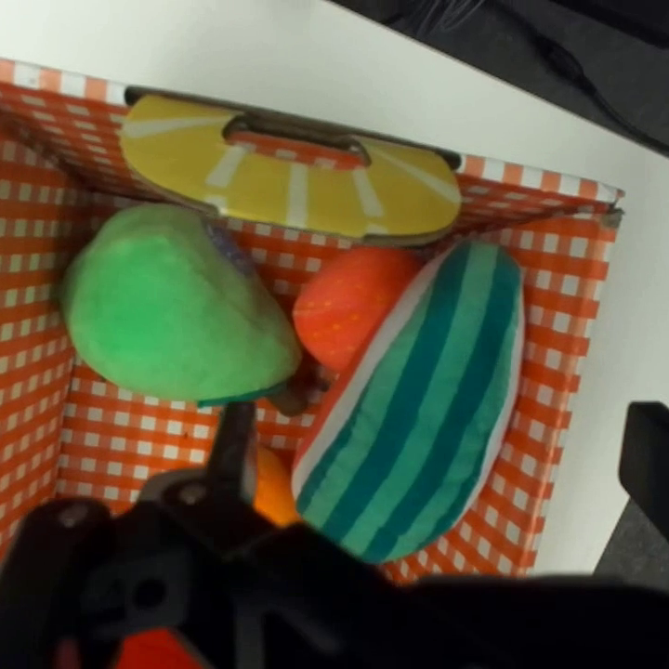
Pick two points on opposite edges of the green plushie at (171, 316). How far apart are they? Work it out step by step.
True span: about 6.2 cm
Edges: (92, 368), (252, 265)
Span in the image = sqrt((252 - 92)^2 + (368 - 265)^2) = 190 px
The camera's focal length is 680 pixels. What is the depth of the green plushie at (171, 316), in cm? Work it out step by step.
Depth = focal length * true span / span in the image = 680 * 6.2 / 190 = 22.2 cm
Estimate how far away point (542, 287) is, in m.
0.201
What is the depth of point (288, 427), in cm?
28.1
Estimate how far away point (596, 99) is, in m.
1.010
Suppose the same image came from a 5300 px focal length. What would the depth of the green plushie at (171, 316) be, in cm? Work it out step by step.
Depth = focal length * true span / span in the image = 5300 * 6.2 / 190 = 172.9 cm
